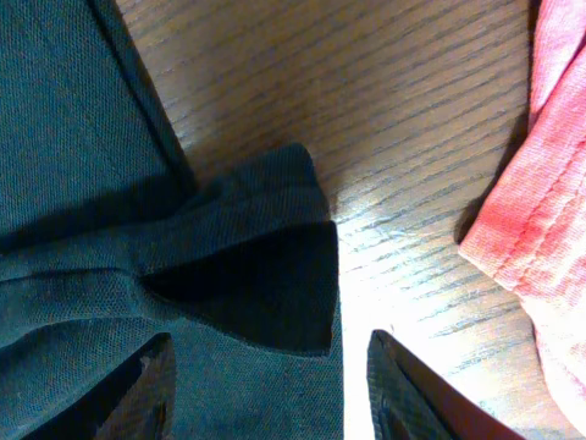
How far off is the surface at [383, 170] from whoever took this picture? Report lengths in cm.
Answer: It's roughly 11.4 cm from the lens.
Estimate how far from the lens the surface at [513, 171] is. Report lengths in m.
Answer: 0.111 m.
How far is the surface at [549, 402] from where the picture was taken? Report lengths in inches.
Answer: The surface at [549, 402] sits about 5.9 in away.
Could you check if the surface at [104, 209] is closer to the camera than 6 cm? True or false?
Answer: False
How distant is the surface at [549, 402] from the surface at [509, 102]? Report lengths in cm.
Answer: Roughly 11.3 cm in a straight line.
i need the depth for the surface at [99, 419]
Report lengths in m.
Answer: About 0.057 m.
